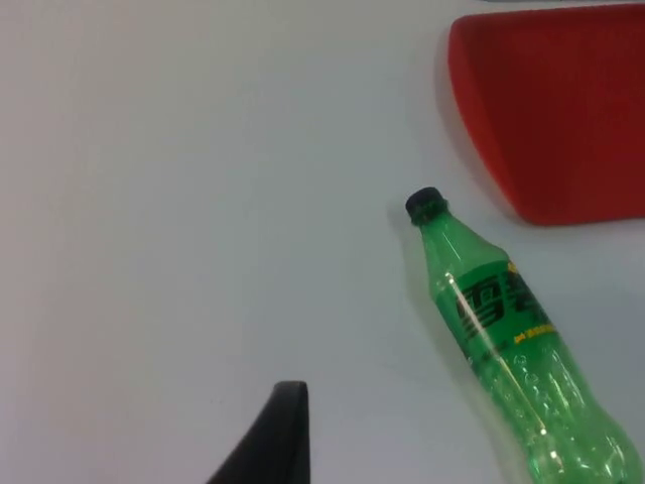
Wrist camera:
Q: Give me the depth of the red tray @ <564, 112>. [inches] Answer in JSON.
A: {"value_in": 22.5}
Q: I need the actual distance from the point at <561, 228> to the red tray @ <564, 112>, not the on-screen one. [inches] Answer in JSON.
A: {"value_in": 5.1}
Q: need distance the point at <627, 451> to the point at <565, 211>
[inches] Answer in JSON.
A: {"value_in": 7.9}
